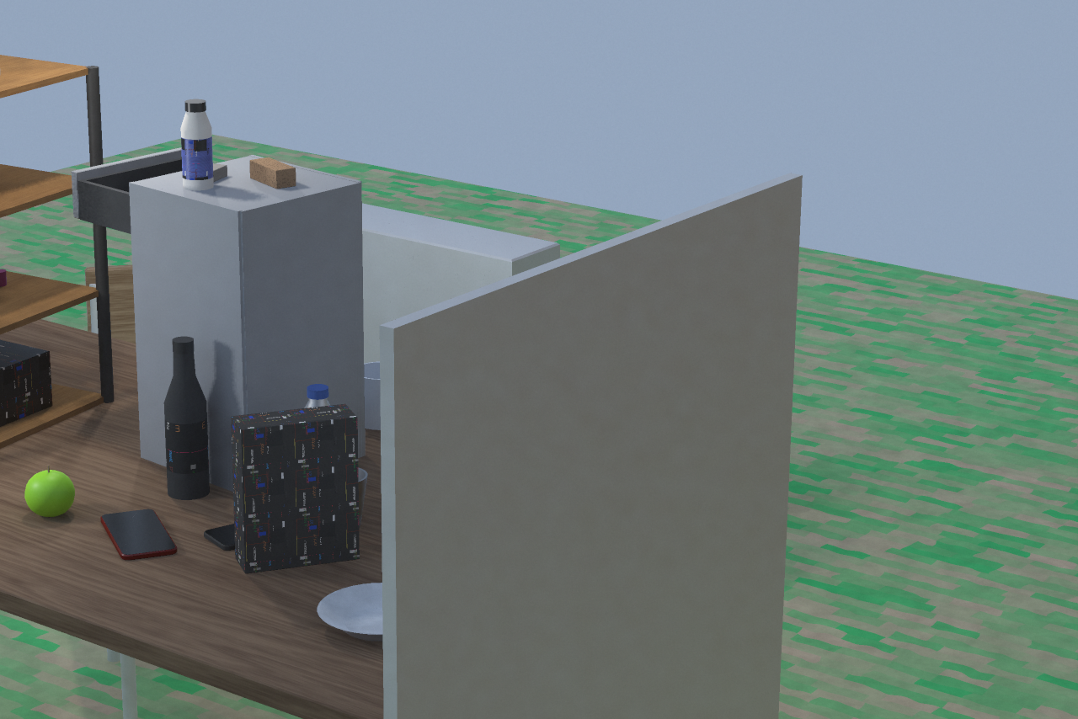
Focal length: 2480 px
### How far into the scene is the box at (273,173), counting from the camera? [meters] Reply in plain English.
Seen from the camera, the box at (273,173) lies at a depth of 3.54 m.

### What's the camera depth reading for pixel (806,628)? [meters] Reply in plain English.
The depth at pixel (806,628) is 5.37 m.

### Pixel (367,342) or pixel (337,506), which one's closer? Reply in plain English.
When pixel (337,506) and pixel (367,342) are compared by distance to the camera, the closer is pixel (337,506).

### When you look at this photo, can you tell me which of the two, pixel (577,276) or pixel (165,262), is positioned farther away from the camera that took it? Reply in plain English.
In this photo, of pixel (577,276) and pixel (165,262), the more distant one is pixel (165,262).

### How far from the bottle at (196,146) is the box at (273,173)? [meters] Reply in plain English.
The straight-line distance between the box at (273,173) and the bottle at (196,146) is 0.11 m.

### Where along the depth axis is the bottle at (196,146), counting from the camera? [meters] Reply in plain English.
Looking through the camera, the bottle at (196,146) is about 3.51 m away.

